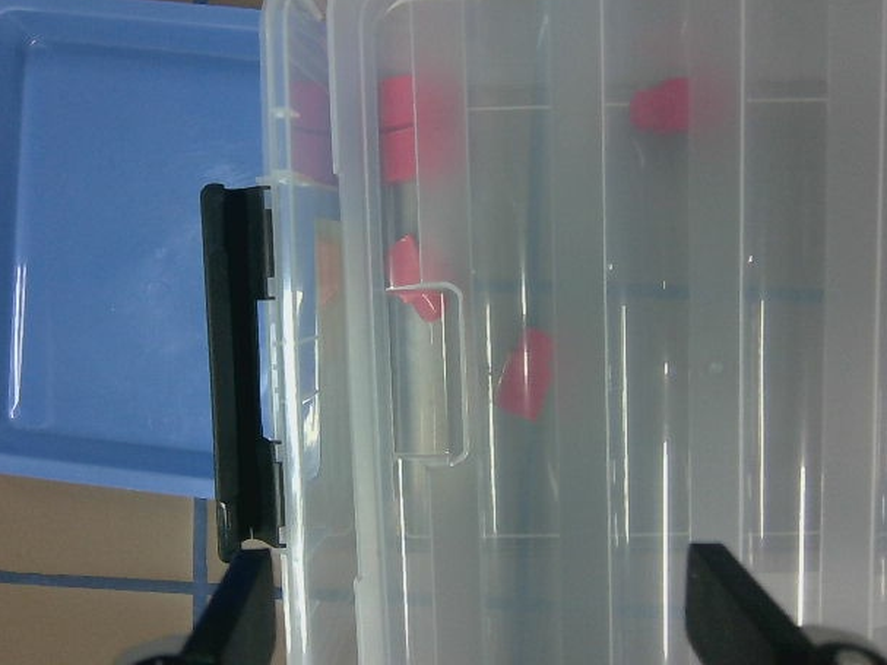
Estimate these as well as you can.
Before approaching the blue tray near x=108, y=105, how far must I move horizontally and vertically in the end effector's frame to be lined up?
0.234 m to the left and 0.172 m up

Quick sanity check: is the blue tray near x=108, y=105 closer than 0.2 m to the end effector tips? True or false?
false

